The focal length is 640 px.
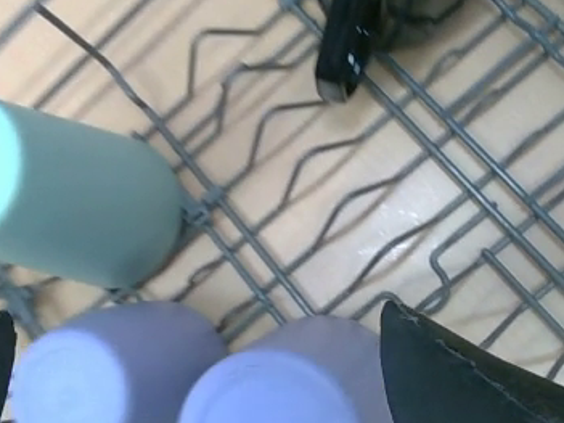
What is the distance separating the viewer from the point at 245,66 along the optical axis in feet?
1.185

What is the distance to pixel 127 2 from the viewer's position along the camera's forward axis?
38.9cm

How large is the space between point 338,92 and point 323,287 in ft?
0.329

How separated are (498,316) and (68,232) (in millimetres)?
207

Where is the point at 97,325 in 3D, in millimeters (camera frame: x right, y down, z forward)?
(-73, 45, 244)

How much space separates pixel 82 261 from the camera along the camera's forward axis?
28.8cm

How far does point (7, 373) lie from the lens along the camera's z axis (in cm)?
14.0

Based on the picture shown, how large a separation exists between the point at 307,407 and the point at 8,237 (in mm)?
133

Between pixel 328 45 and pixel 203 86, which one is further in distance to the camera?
pixel 203 86

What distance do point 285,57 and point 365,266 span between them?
0.407 ft

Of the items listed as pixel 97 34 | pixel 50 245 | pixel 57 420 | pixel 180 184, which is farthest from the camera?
pixel 97 34

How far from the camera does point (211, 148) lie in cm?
36.0

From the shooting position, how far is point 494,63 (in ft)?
1.098

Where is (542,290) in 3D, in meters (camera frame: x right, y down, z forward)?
(0.122, 0.038, 0.312)

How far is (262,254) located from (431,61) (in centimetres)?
13.3

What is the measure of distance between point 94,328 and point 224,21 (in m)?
0.207

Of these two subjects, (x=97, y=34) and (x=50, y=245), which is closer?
(x=50, y=245)

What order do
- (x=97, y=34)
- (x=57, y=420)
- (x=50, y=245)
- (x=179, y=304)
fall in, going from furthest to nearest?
(x=97, y=34) → (x=179, y=304) → (x=50, y=245) → (x=57, y=420)

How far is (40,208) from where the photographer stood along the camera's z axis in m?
0.240

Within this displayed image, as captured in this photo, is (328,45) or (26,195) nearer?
(26,195)

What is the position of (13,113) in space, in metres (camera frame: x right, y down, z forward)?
(-0.103, -0.038, 0.236)

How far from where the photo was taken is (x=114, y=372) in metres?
0.231

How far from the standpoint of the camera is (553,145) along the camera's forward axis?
323mm
